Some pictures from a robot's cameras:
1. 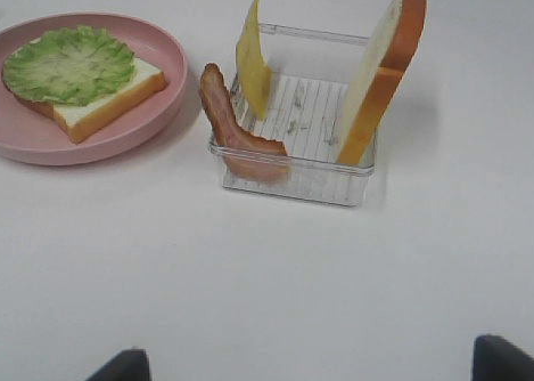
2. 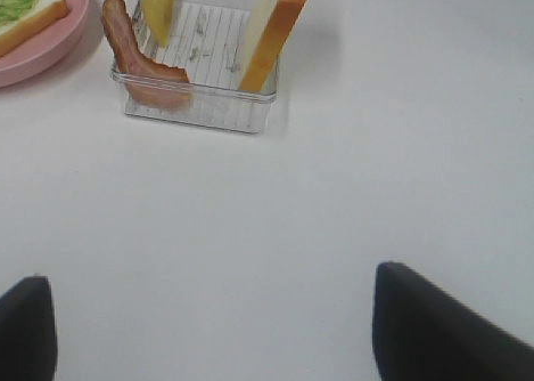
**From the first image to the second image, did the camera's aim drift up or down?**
down

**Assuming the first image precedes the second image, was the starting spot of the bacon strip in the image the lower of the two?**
yes

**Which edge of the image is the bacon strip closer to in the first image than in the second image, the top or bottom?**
bottom

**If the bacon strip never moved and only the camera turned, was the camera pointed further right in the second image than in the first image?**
yes

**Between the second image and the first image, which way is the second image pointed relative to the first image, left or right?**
right

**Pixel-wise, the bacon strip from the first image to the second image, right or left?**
left

